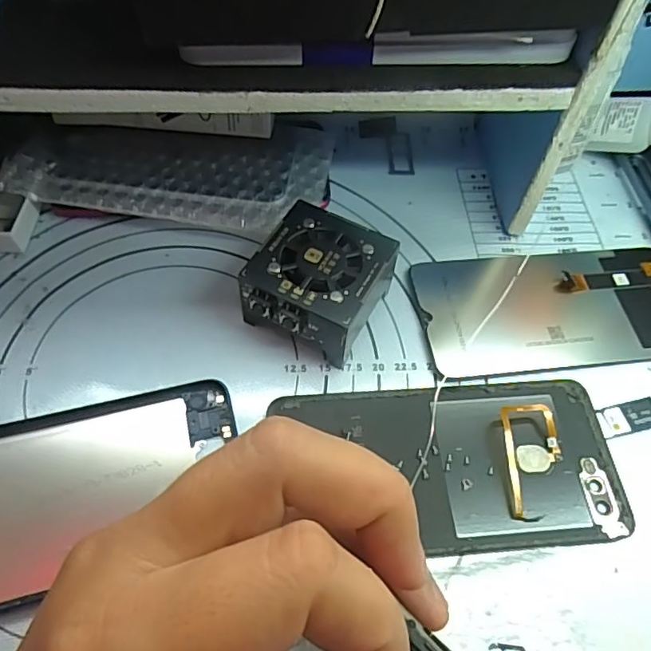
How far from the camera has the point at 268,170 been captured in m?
0.303

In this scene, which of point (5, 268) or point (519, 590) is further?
point (5, 268)

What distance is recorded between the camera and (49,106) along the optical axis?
0.227m

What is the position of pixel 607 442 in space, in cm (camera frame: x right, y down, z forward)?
(12.8, 5.3, 24.7)

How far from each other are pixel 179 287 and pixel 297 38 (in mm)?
132

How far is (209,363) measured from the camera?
259 millimetres

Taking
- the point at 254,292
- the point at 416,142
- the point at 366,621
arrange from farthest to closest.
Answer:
the point at 416,142 → the point at 254,292 → the point at 366,621

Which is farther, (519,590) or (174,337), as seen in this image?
(174,337)

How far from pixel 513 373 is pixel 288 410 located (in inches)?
4.34

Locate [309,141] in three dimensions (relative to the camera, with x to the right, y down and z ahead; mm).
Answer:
(-10, -108, 318)

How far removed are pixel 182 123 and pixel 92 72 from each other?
0.277ft

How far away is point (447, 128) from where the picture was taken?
356 mm

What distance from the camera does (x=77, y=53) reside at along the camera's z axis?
0.229 m

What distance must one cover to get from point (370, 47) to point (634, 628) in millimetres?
252

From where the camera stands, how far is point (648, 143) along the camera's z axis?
0.321 meters

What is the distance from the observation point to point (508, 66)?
23.3cm

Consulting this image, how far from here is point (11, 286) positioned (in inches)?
10.87

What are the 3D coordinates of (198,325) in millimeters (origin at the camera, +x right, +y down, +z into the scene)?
(-63, 0, 271)

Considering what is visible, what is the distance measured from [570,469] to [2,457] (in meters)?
0.245

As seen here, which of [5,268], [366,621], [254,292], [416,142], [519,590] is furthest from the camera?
[416,142]

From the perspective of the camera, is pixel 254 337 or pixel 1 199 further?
pixel 1 199

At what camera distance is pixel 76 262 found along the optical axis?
0.946 ft

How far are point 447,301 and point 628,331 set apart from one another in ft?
0.305
